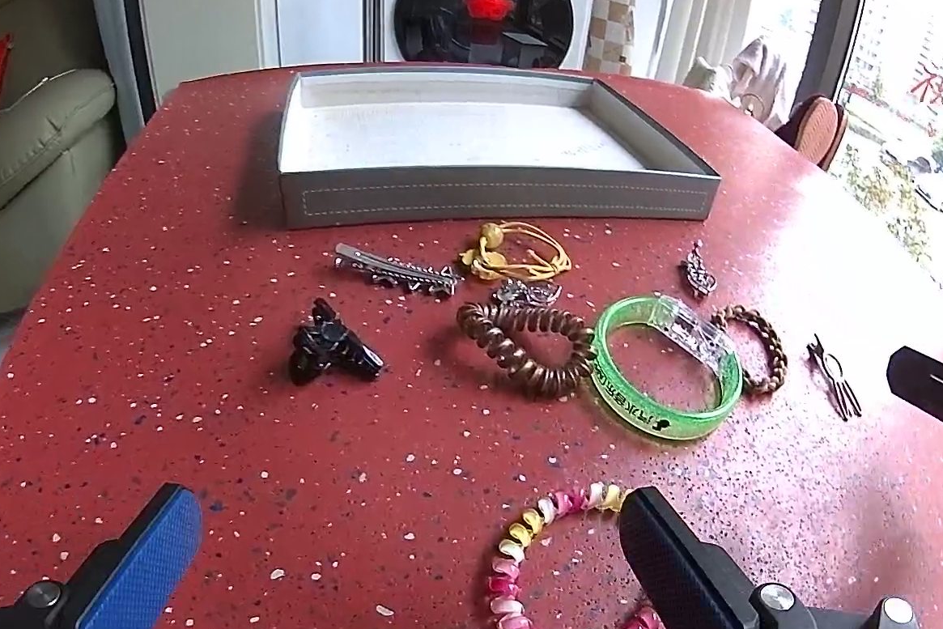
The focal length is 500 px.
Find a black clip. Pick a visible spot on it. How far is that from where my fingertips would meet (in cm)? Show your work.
Where the fingertips would meet: pixel (407, 474), depth ≈ 13.1 cm
Black clip: pixel (323, 344), depth ≈ 19.5 cm
Forward = object depth − fingertip depth = 19.5 − 13.1 = 6.4 cm
Right of the fingertips ≈ -3.3 cm
Down from the fingertips ≈ -3.5 cm
Total distance = √(forward² + right² + down²) = √(6.4² + (-3.3)² + (-3.5)²) = 8.0 cm
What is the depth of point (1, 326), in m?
0.948
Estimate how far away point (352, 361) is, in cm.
20.7
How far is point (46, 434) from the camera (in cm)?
17.9
